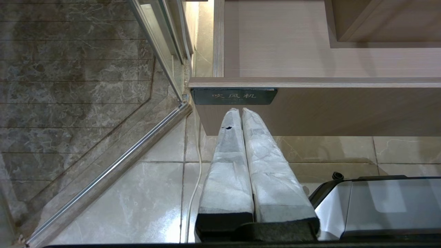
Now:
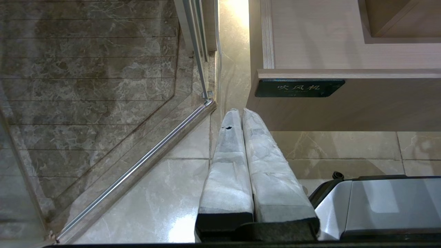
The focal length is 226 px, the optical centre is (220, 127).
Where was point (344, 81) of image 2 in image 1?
[276, 91]
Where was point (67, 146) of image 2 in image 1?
[41, 149]
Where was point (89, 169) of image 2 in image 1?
[63, 172]
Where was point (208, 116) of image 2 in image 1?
[184, 119]
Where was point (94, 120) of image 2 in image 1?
[69, 123]
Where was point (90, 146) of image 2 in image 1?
[64, 149]
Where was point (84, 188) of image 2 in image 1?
[57, 191]
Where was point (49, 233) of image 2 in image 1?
[18, 237]
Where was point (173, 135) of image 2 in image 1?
[147, 138]
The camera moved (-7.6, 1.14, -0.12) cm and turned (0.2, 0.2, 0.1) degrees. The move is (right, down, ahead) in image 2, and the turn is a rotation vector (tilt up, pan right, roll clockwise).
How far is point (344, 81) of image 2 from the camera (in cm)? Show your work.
In image 1: (276, 91)
Lens distortion: small
Without the rotation = (276, 91) rotated by (-0.2, -0.2, -0.1) degrees = (275, 92)
Disparity in x = 275 − 344 = -69 px
Pixels from centre = 275 − 220 = 55 px
Depth = (focal length × move right − pixels from centre × move ahead) / disparity = (226 × (-7.6) − 55 × (-0.12)) / (-69) = (-1717.6 − (-6.6)) / (-69) = -1711 / (-69) = 24.8 cm
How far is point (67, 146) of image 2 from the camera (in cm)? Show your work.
In image 1: (41, 149)
Lens distortion: small
Without the rotation = (41, 149) rotated by (-0.2, -0.2, -0.1) degrees = (40, 150)
Disparity in x = 40 − 67 = -27 px
Pixels from centre = 40 − 220 = -180 px
Depth = (focal length × move right − pixels from centre × move ahead) / disparity = (226 × (-7.6) − (-180) × (-0.12)) / (-27) = (-1717.6 − 21.6) / (-27) = -1739.2 / (-27) = 64.4 cm
